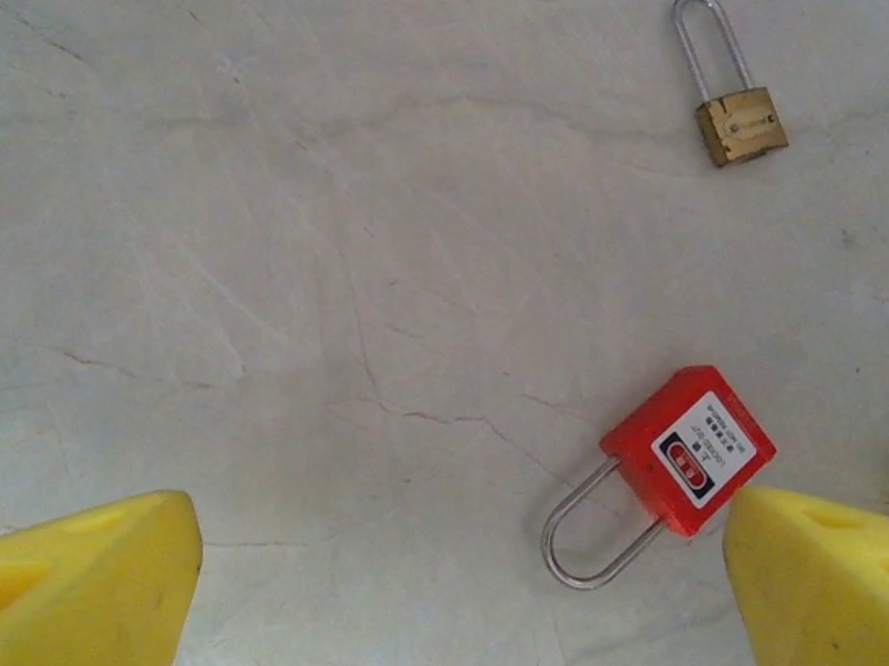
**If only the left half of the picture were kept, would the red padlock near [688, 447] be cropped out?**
yes

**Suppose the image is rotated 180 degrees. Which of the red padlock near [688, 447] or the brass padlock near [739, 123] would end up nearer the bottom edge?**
the brass padlock

